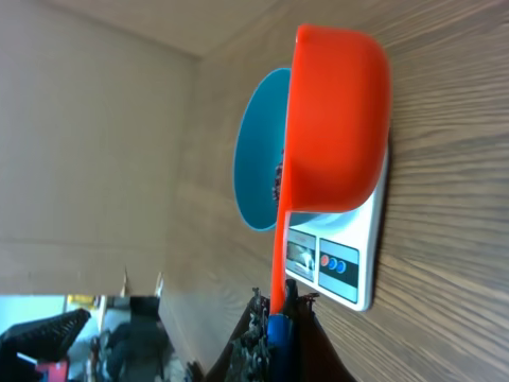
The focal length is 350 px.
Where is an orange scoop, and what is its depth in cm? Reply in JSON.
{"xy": [339, 85], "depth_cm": 9.4}
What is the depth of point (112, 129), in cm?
97.4
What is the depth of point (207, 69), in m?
0.972
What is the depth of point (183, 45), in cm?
96.4
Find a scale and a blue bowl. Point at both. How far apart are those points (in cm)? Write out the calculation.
Scale: pixel (330, 242), depth: about 37.7 cm
Blue bowl: pixel (260, 144), depth: about 43.0 cm
Gap in the image plane: about 13.9 cm
Depth gap = 43.0 - 37.7 = 5.3 cm
Distance = sqrt(gap in the image plane^2 + depth gap^2) = sqrt(13.9^2 + 5.3^2) = 14.9 cm
